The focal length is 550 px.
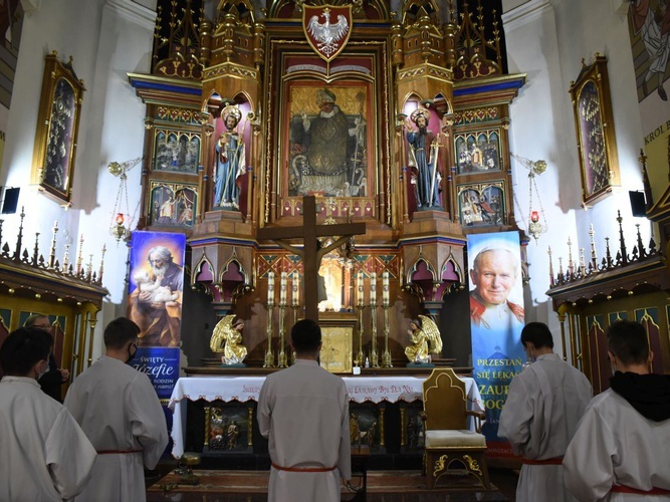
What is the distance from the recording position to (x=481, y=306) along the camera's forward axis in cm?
900

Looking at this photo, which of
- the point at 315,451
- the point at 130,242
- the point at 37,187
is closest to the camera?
the point at 315,451

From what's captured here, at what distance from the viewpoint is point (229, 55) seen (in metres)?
9.96

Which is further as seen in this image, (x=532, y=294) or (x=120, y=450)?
(x=532, y=294)

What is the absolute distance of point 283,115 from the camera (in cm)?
1054

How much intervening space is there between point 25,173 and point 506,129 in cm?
798

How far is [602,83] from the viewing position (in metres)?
8.48

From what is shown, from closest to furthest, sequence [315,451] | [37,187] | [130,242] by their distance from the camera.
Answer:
[315,451]
[37,187]
[130,242]

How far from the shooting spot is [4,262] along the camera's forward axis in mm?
6189

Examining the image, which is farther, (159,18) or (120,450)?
(159,18)

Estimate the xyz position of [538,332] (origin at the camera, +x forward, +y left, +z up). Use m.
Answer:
(3.87, -1.44, -0.58)

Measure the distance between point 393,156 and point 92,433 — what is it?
7.77 metres

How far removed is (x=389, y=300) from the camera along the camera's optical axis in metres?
9.40

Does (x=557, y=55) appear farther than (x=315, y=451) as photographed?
Yes

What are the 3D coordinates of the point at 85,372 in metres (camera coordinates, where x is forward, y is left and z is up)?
(3.61, 1.62, -0.79)

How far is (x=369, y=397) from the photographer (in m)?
7.31

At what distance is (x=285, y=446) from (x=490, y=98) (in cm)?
865

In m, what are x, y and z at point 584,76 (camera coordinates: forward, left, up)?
(8.96, -4.06, 2.84)

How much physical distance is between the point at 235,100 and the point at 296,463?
8018 millimetres

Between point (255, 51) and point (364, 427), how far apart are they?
6.95 metres

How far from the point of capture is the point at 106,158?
10011 mm

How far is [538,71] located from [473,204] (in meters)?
2.81

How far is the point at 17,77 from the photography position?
7.90m
